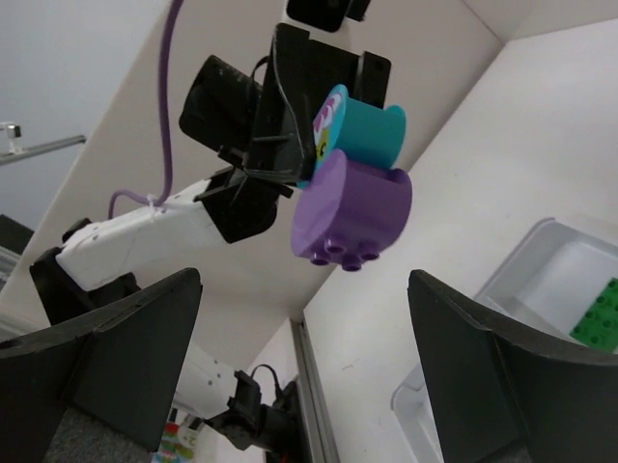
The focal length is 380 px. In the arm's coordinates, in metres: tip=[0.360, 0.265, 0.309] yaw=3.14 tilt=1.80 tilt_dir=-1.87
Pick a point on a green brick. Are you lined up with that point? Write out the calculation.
Green brick: pixel (595, 330)
Going straight down, the gripper lands: below the image
Offset right in the image ≈ 0.045 m
Offset up in the image ≈ 0.113 m
Image right, in the arm's axes = (cos(yaw), sin(yaw)) = (cos(3.14), sin(3.14)) = (-1.000, 0.002)
Image up, in the arm's axes = (-sin(yaw), cos(yaw)) = (-0.002, -1.000)
Move = offset right × image right + offset up × image up = 0.045 × (-1.000, 0.002) + 0.113 × (-0.002, -1.000) = (-0.045, -0.113) m
New position = tip + move = (0.360, 0.265) + (-0.045, -0.113) = (0.315, 0.152) m
Length of the move = √((-0.045)² + (-0.113)²) = 0.122 m
Lined up (within 0.02 m)? 0.122 ≥ 0.02, so no
